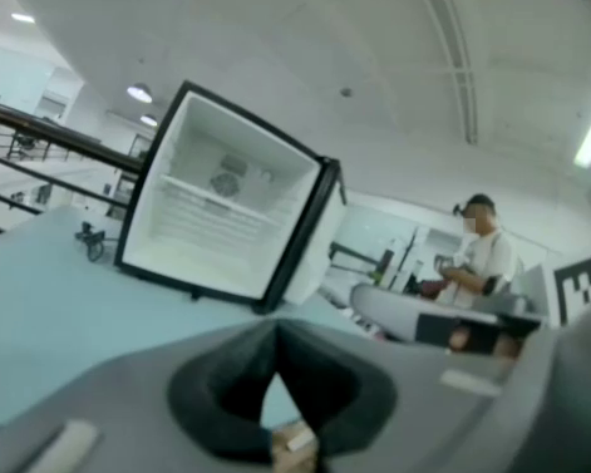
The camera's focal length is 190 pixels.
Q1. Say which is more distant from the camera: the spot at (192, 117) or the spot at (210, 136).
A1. The spot at (210, 136).

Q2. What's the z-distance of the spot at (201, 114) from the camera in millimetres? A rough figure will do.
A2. ~376 mm.

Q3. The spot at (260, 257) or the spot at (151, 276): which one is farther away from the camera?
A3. The spot at (260, 257).

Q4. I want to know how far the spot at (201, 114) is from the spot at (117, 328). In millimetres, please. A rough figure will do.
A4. ~496 mm.

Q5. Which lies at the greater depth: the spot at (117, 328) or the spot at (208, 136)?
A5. The spot at (208, 136).

